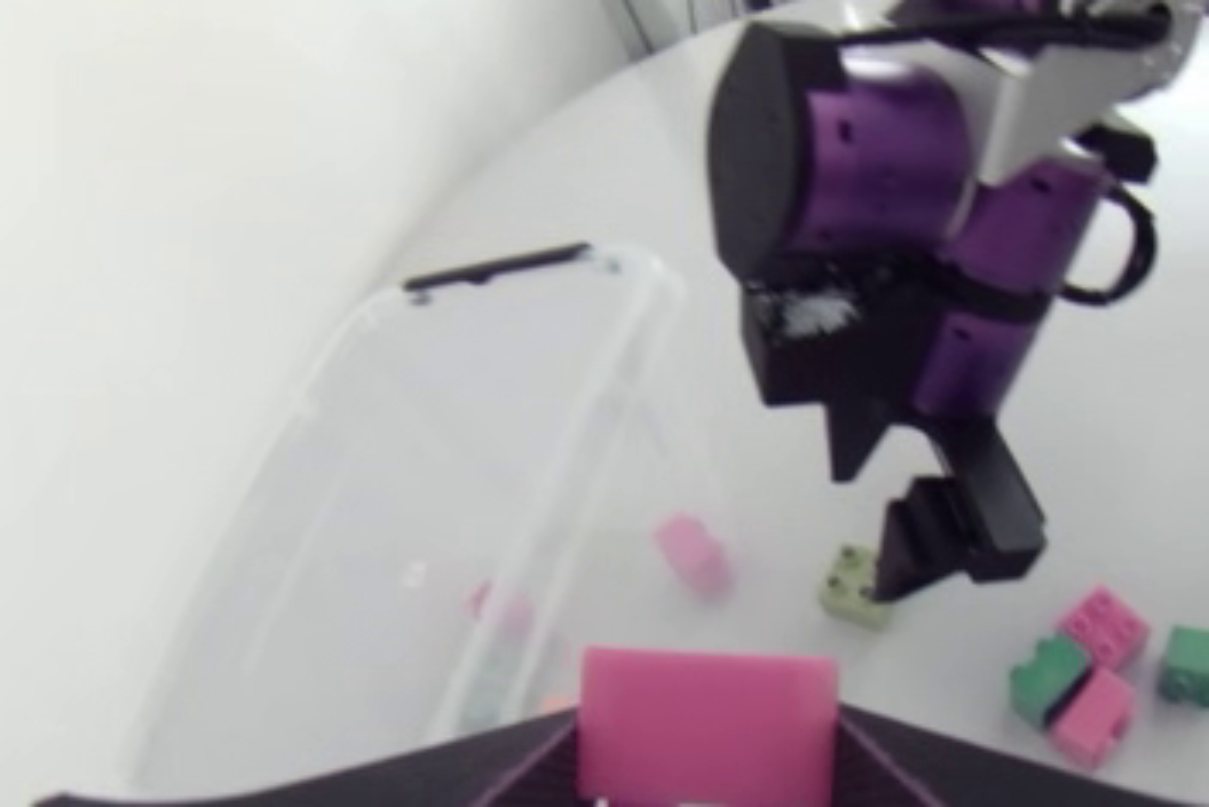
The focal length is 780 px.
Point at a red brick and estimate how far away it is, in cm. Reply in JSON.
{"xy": [709, 743], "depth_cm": 9.7}
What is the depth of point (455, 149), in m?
0.887
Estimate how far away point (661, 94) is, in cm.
78.5
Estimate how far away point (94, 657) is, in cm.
49.1
